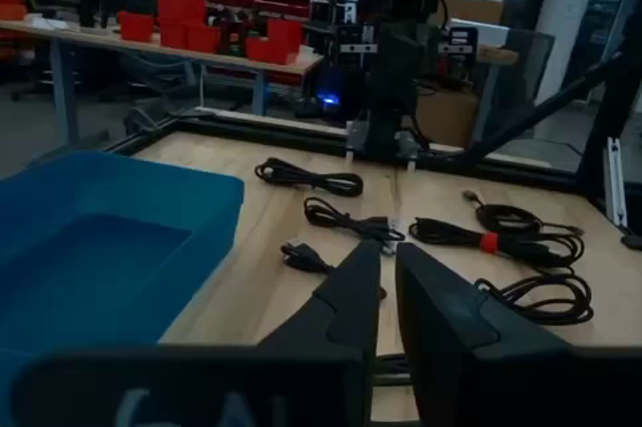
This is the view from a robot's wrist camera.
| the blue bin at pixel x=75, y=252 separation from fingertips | 15.7 in |
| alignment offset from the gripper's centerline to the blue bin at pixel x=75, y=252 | left by 10.7 in, then down by 5.3 in |
